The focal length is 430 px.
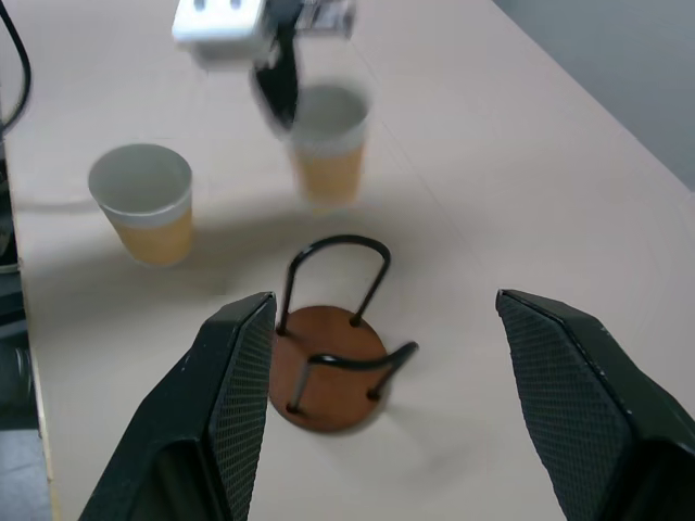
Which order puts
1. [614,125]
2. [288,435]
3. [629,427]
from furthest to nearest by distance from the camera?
1. [614,125]
2. [288,435]
3. [629,427]

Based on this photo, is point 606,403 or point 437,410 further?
point 437,410

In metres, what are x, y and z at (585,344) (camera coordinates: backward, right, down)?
(-0.072, 0.041, 0.014)

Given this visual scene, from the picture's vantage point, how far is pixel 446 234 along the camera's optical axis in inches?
17.37

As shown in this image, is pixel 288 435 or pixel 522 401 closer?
pixel 522 401

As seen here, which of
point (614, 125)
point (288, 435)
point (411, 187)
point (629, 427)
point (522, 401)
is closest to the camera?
point (629, 427)

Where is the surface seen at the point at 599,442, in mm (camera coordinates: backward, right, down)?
(-65, 39, 28)

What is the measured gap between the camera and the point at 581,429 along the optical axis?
2.72 inches

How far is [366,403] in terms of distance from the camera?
32.6cm

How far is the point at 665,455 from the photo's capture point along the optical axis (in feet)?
0.190

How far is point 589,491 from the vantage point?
67 millimetres

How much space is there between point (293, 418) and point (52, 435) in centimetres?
17.3

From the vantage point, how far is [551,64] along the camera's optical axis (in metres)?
0.656

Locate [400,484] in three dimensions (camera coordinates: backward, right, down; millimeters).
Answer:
(-308, 42, 162)

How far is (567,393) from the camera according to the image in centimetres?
7.3

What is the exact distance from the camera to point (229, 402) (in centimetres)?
6.7

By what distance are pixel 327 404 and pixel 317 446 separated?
3.0 centimetres

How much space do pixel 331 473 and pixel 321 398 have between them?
5.2cm

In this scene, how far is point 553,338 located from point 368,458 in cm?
27.0

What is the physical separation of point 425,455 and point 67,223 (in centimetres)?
37.3

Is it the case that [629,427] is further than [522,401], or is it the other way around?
[522,401]

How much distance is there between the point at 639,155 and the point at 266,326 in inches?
25.84

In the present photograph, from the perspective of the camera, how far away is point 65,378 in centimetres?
32.6
